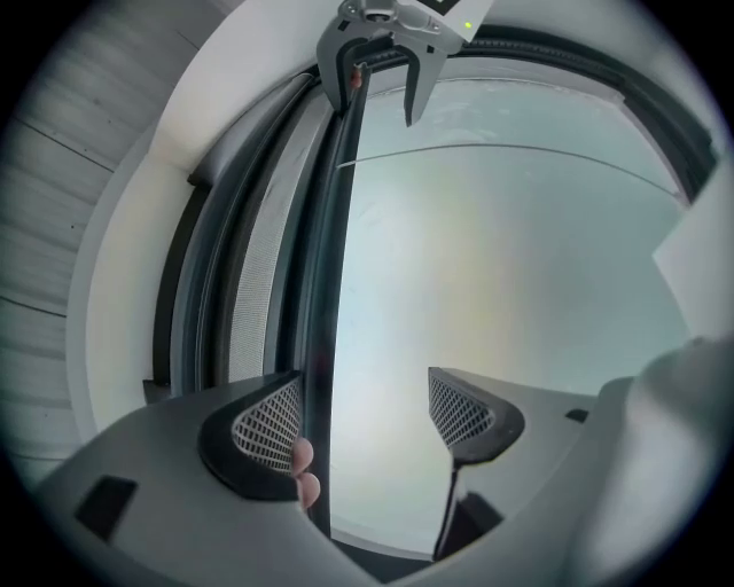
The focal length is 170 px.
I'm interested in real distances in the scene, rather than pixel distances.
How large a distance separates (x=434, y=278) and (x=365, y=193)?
135 mm

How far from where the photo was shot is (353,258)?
0.592 feet

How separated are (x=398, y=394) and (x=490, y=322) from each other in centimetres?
9.6

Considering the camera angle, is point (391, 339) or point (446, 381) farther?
point (391, 339)

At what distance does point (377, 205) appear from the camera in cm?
18.4

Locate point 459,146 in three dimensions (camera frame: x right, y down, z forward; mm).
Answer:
(112, -179, 161)

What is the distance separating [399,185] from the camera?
180 mm

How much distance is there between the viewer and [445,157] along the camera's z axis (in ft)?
0.542

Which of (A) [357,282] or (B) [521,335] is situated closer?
(B) [521,335]

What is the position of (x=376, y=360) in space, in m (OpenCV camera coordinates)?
(0.008, 0.061, 0.147)

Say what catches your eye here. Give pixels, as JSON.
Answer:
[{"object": "bar", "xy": [326, 287]}]

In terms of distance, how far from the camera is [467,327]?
126mm

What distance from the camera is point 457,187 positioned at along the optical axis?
0.153 metres

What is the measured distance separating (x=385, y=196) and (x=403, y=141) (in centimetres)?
10.6

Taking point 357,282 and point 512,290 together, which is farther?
point 357,282

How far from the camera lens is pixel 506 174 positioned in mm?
134

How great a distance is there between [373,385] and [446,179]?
0.728ft

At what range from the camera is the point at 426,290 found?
0.145 m
